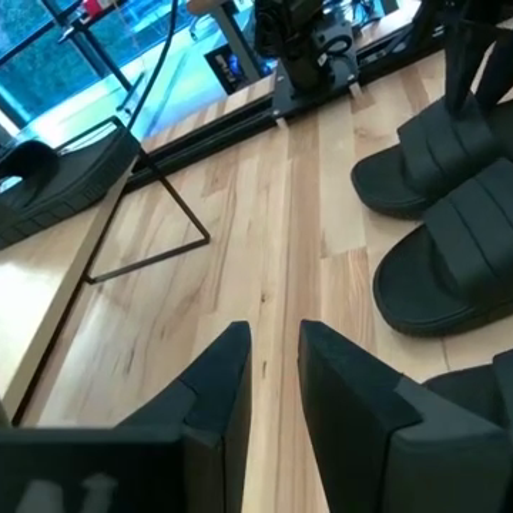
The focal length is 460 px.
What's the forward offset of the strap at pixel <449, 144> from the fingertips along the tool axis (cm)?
28.1 cm
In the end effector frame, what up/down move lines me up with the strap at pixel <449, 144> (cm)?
1.8 cm up
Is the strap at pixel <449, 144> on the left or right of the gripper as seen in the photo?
Right
